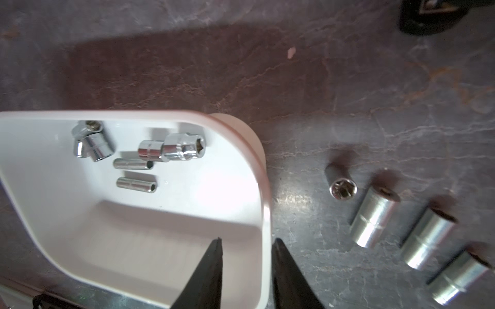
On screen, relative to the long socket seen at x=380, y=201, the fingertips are lower.
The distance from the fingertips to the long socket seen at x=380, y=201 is 10.8 cm.
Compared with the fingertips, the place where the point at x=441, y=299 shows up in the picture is lower.
